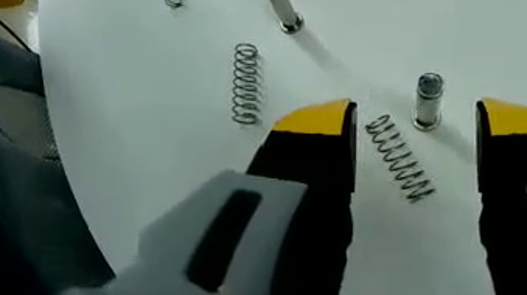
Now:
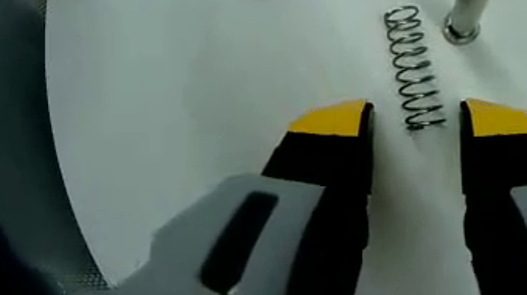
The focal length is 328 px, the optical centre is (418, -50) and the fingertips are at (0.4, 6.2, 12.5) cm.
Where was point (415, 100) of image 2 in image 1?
[407, 181]
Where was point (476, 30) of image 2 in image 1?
[438, 118]
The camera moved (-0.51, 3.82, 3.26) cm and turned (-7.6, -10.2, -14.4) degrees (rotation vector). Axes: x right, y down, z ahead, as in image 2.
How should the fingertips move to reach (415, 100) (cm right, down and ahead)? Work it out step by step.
Match in image 1: (407, 181)
Lens distortion: too large to triangulate
Estimated depth ≈ 12.4 cm
Right of the camera ≈ -0.1 cm
Down from the camera ≈ 6.2 cm
Offset = (right, down, depth) − fingertips = (-0.1, 6.2, 12.4) − (0.4, 6.2, 12.5) = (-0.5, 0.0, -0.1) cm
Would closing now pinch that exact spot? yes
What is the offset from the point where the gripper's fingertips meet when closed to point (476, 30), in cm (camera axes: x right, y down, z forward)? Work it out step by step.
Match in image 1: (438, 118)
Lens distortion: too large to triangulate
Estimated depth ≈ 13.7 cm
Right of the camera ≈ 2.5 cm
Down from the camera ≈ 3.5 cm
Offset = (right, down, depth) − fingertips = (2.5, 3.5, 13.7) − (0.4, 6.2, 12.5) = (2.1, -2.7, 1.2) cm
Would closing now pinch that exact spot? no
